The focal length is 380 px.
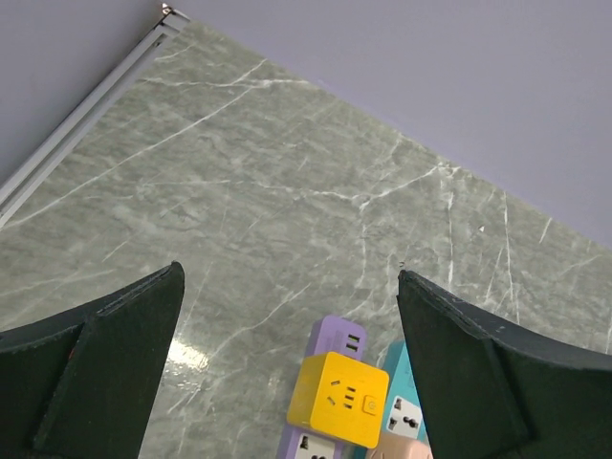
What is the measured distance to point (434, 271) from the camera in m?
0.480

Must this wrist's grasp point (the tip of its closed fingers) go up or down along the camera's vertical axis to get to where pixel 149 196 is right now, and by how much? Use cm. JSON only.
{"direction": "up", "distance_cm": 5.6}

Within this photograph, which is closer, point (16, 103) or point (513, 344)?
point (513, 344)

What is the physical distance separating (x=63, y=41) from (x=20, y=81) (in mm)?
65

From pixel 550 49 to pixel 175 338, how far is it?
1.638 ft

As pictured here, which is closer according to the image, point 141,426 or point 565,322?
point 141,426

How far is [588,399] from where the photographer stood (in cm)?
5.0

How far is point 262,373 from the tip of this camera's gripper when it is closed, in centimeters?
24.9

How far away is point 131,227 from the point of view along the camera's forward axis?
380 millimetres

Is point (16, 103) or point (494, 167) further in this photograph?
point (494, 167)

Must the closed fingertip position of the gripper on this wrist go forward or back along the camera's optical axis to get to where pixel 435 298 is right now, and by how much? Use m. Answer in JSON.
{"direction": "back", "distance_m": 0.040}

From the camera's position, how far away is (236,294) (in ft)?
1.271

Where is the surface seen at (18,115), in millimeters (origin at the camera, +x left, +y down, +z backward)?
(280, -114, -363)

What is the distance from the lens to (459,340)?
0.091 m

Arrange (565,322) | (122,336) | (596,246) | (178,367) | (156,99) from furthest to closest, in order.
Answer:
(596,246), (565,322), (156,99), (178,367), (122,336)

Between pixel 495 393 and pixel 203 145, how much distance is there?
0.425 m

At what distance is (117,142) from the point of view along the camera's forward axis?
41.1 centimetres

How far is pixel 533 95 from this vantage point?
45.6 cm

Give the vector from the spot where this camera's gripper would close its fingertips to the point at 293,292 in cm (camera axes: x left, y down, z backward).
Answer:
(0.7, 4.8, -25.8)

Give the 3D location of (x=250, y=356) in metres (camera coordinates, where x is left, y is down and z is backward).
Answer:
(0.054, 0.122, -0.367)

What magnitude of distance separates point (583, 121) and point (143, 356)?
55.6 cm

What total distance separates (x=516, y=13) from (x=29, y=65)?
0.493 meters

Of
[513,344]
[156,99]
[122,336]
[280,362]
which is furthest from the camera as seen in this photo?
[156,99]

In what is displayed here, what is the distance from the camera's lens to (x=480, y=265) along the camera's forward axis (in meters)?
0.509

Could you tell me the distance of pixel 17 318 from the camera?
0.318 m

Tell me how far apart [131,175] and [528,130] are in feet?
1.641

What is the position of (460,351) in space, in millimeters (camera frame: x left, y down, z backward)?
(-38, 29, -90)
